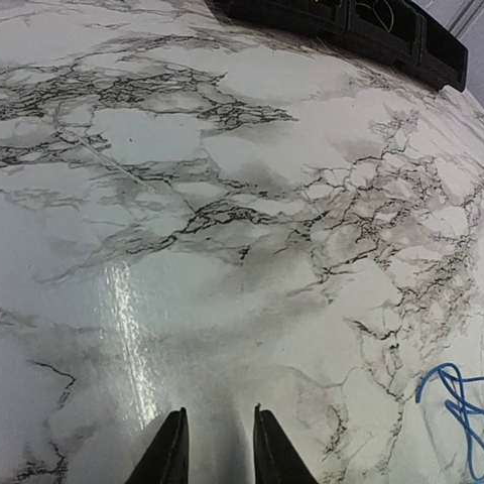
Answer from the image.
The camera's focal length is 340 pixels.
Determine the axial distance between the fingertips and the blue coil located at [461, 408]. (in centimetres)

~2.6 centimetres

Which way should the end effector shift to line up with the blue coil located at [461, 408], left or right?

right

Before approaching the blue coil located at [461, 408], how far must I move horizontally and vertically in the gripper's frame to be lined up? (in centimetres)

right: 12.8 centimetres / down: 4.7 centimetres

